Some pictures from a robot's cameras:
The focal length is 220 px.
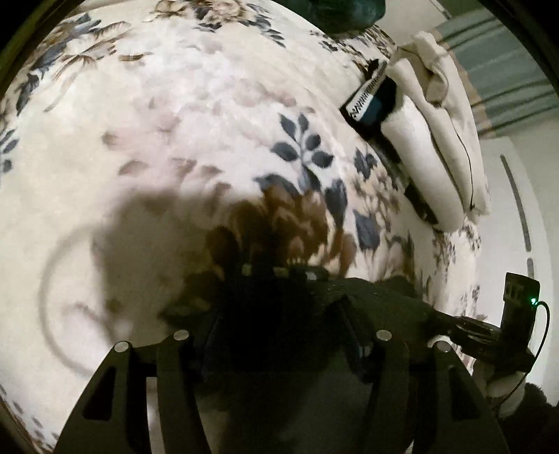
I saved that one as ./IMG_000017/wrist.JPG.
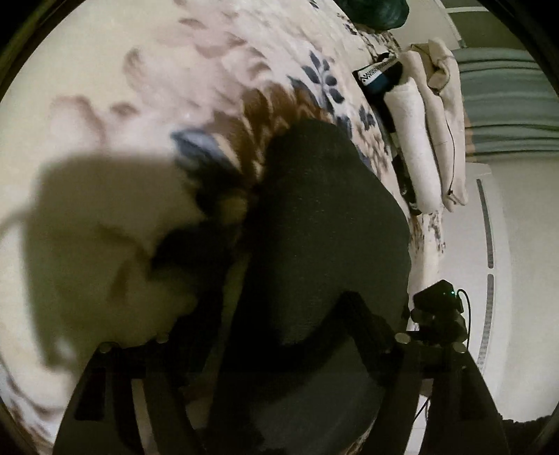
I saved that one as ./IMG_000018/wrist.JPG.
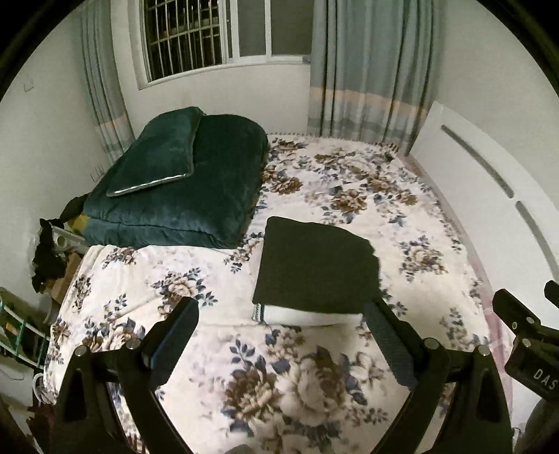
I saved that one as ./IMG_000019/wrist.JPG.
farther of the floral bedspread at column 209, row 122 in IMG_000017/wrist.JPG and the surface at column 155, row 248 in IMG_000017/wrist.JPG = The floral bedspread at column 209, row 122 in IMG_000017/wrist.JPG
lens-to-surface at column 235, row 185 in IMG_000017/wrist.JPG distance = 14 centimeters
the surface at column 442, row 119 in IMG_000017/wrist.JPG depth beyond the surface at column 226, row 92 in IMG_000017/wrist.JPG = 4 centimeters
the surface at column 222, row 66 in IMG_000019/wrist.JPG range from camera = 110 centimeters
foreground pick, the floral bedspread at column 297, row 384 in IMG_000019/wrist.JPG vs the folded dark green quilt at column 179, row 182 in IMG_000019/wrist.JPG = The floral bedspread
